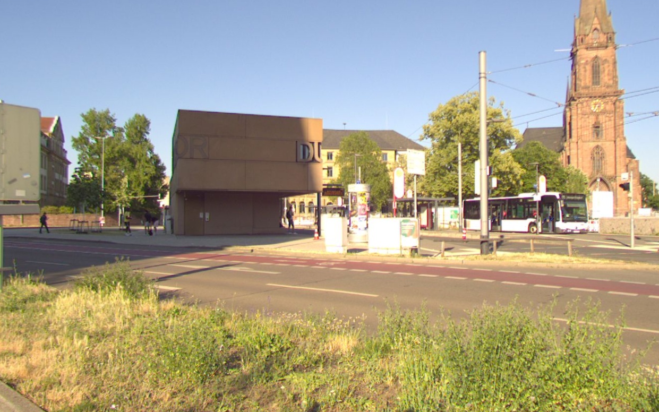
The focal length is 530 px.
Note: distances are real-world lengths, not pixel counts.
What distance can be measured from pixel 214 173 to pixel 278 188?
159 inches

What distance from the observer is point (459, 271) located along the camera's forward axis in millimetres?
13491

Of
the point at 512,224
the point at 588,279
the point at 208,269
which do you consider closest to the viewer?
the point at 588,279

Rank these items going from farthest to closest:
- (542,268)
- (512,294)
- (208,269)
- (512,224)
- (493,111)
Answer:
(493,111) > (512,224) > (208,269) > (542,268) > (512,294)

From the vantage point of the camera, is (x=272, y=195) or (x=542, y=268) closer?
(x=542, y=268)

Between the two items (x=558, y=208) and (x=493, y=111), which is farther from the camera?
(x=493, y=111)

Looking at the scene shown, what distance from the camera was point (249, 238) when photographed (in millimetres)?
34723

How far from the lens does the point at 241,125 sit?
1304 inches

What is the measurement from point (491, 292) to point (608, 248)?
711 inches

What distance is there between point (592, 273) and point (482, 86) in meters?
8.12

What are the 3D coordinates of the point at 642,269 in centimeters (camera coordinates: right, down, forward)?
(843, 167, 1408)

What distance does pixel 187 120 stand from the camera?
3214 centimetres

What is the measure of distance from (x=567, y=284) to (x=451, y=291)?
2592 millimetres

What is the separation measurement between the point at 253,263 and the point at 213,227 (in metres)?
20.0

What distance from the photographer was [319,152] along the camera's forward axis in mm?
35121

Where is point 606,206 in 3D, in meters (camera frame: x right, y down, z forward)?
(27.02, 0.07, 50.96)

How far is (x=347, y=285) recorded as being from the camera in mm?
11129

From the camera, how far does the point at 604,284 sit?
11.0 meters

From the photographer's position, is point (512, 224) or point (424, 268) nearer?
point (424, 268)

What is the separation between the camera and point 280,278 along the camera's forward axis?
12.5 m

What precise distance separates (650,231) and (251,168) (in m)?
29.9

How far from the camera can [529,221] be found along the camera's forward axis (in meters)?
37.1

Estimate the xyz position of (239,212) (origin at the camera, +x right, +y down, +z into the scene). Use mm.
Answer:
(-6173, 406, 36509)
